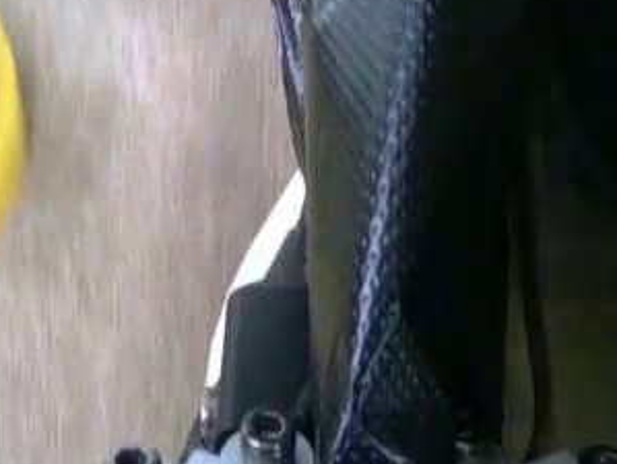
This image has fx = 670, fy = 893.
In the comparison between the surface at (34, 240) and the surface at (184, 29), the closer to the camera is the surface at (34, 240).
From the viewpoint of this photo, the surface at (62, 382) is 347 millimeters away.
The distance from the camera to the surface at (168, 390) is 358 millimeters.
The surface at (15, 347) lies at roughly 347 millimeters from the camera.
